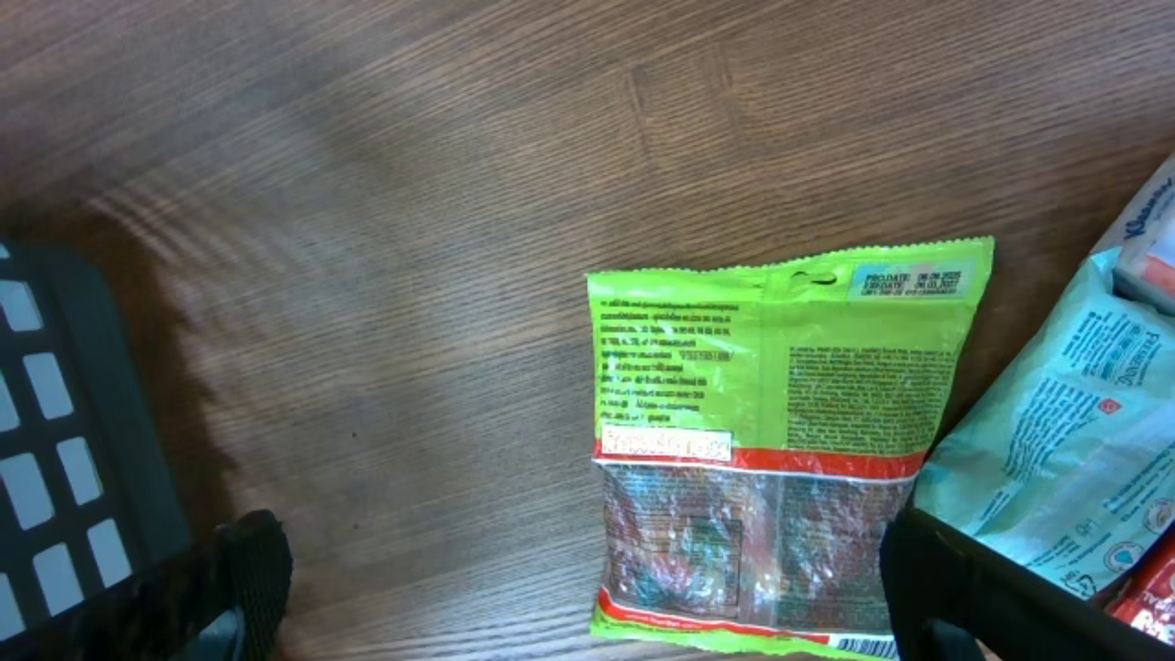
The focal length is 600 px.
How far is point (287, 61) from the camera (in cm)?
25.7
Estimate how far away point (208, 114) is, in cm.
26.4
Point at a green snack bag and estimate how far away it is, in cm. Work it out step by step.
Pixel: (777, 366)
Endpoints: (595, 450), (927, 447)
Apparent size = sqrt((927 - 595)^2 + (450 - 447)^2) = 332 px
Physical size ≈ 12.3 cm
Distance = focal length * physical size / apparent size = 600 * 12.3 / 332 = 22.2 cm
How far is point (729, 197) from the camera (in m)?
0.241
